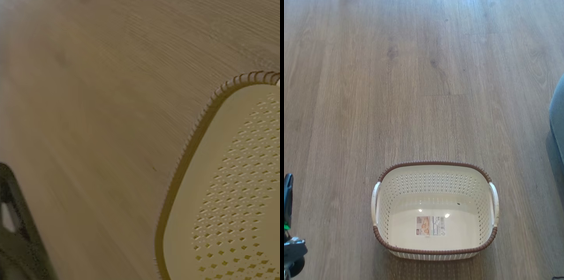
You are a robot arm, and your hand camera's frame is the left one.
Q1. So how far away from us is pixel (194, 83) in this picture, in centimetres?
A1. 69.4

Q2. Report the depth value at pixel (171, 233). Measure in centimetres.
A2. 51.6

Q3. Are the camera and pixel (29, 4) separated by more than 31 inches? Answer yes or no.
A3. yes

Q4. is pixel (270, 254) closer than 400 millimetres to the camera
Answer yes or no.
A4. no

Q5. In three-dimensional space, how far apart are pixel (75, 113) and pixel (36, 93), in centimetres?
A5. 22.2

